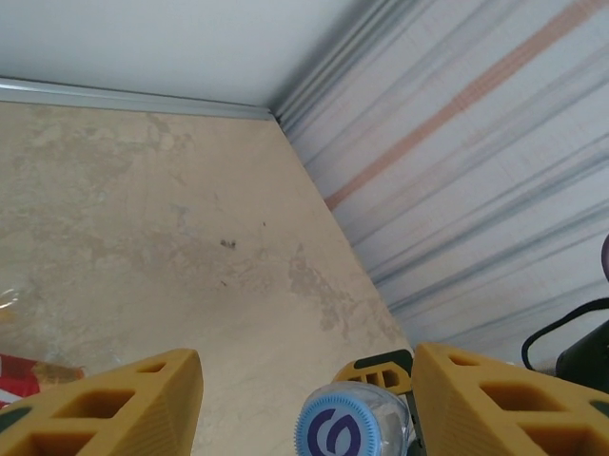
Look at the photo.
(1) Say the depth of the spot at (239, 117).
Solution: 31.8 inches.
(2) Give me the depth of the spot at (64, 380).
Solution: 12.8 inches.
(3) Which of the spot at (134, 68) or the spot at (371, 199) is the shorter distance from the camera?
Solution: The spot at (134, 68).
(4) Based on this photo, what's the distance between the spot at (363, 269) and the spot at (371, 199)?
Solution: 6.6 inches.
